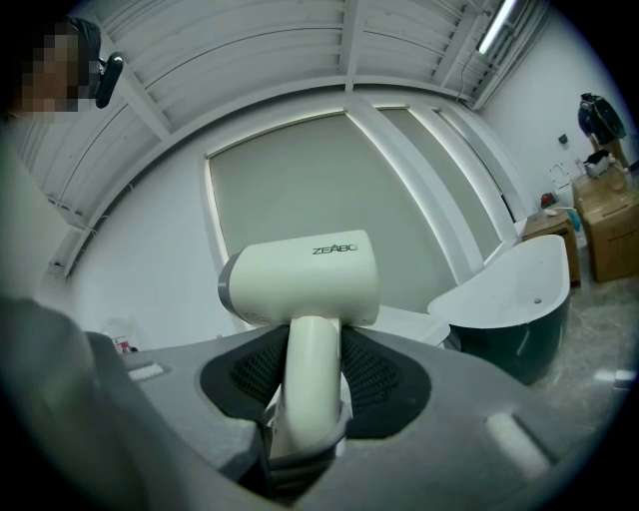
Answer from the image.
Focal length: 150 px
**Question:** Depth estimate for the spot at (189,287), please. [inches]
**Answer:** 29.2 in

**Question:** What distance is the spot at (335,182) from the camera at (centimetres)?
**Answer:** 111.2 cm

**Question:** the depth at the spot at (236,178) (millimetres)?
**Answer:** 1107 mm

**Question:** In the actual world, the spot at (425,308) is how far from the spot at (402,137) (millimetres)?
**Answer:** 1446 mm

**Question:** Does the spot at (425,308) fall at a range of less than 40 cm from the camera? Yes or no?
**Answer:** no

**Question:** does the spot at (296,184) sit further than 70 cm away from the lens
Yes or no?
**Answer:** yes

